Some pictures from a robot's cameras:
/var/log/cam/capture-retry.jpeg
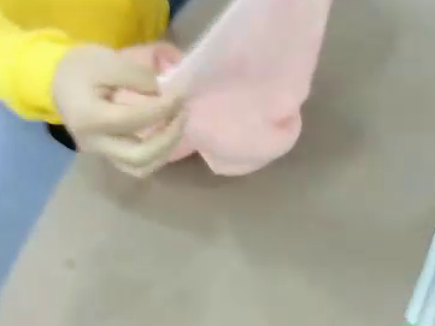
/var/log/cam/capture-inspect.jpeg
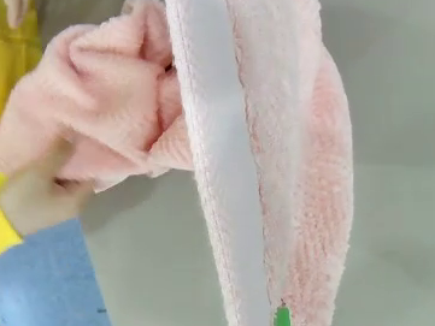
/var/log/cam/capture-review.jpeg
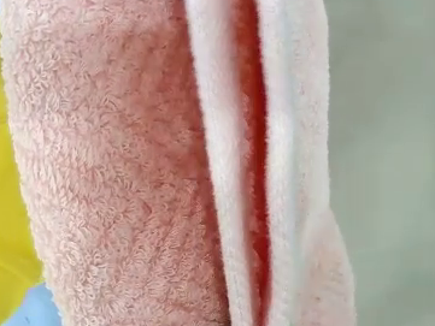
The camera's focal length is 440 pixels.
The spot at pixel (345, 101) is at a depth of 18.3 inches.
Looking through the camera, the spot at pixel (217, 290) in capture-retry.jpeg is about 24.3 inches away.
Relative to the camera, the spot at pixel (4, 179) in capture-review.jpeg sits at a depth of 16.9 inches.
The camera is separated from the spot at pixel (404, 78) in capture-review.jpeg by 17.3 inches.
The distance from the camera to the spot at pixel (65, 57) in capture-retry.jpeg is 15.6 inches.
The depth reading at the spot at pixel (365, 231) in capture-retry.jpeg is 24.4 inches.
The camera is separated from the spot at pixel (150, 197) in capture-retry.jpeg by 27.3 inches.
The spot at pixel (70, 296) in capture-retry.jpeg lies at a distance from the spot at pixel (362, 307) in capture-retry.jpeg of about 17.6 inches.
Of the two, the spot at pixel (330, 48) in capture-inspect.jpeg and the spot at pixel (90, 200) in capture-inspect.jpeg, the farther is the spot at pixel (90, 200) in capture-inspect.jpeg.
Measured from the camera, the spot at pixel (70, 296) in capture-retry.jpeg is 25.3 inches away.
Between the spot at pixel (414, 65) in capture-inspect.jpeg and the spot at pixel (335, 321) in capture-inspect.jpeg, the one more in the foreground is the spot at pixel (414, 65) in capture-inspect.jpeg.
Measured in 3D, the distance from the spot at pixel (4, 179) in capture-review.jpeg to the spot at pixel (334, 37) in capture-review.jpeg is 15.2 inches.
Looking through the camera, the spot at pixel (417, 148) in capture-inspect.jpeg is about 17.3 inches away.
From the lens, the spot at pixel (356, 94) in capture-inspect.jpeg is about 17.6 inches away.
